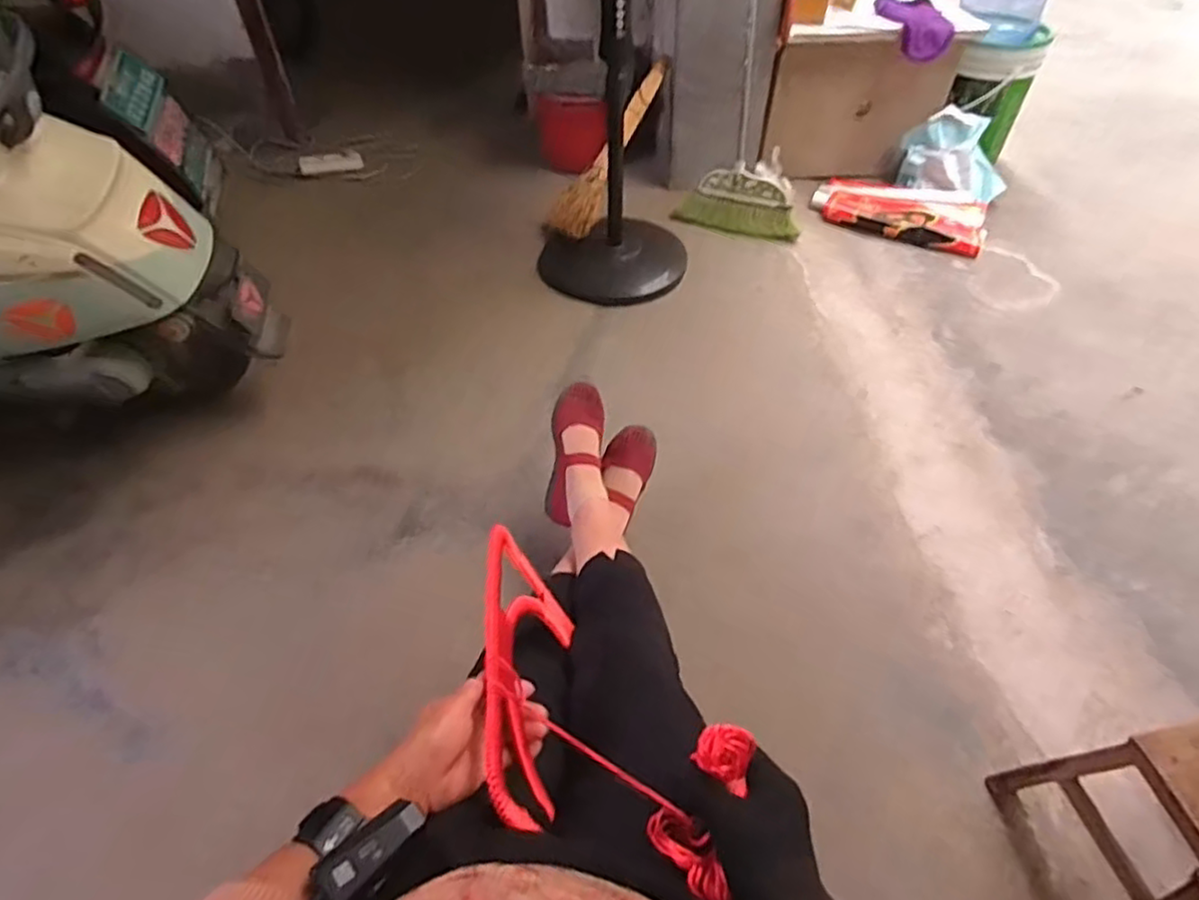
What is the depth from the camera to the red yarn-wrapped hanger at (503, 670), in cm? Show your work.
Edge pixels: (511, 534), (505, 825)
True size across the line of sight ~ 29.1 cm
Size in pixels = sqrt((511 - 505)**2 + (825 - 534)**2) = 291 px
Focal length ~ 680 px
Distance = focal length * true size / size in pixels = 680 * 29.1 / 291 = 68.0 cm
